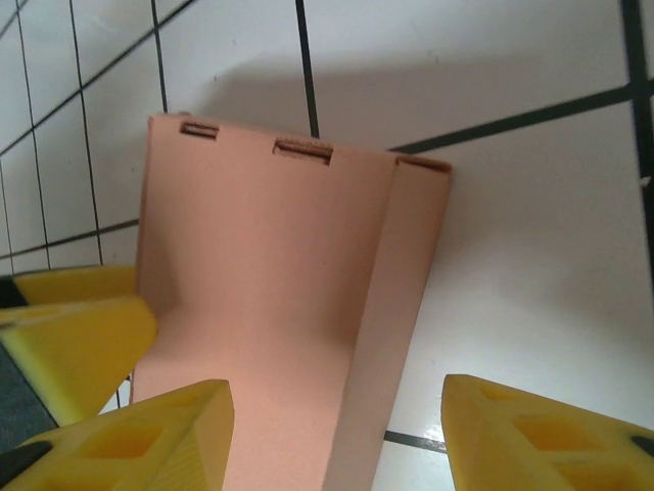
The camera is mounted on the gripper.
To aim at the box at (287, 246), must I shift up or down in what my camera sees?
up
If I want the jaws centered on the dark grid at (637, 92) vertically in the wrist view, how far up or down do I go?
6.3 centimeters up
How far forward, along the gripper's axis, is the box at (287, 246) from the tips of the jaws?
3.6 centimeters
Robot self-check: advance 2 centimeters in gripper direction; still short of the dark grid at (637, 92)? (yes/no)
yes
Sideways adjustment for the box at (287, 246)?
1.3 centimeters to the left
